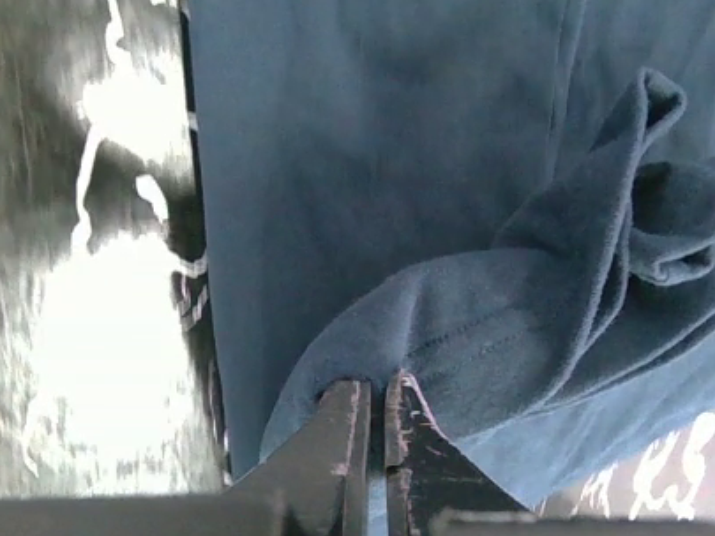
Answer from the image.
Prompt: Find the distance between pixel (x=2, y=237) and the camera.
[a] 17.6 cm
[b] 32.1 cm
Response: [a]

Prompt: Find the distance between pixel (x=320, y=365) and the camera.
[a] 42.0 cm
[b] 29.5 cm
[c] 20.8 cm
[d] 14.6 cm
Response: [d]

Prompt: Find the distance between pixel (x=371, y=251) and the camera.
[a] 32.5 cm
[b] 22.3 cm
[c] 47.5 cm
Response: [b]

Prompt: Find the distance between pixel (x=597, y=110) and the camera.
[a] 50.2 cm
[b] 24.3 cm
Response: [b]

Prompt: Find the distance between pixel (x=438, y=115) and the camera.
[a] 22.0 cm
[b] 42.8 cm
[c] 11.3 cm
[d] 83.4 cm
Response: [a]

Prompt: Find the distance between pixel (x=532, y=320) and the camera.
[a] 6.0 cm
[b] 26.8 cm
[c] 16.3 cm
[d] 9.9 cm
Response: [c]

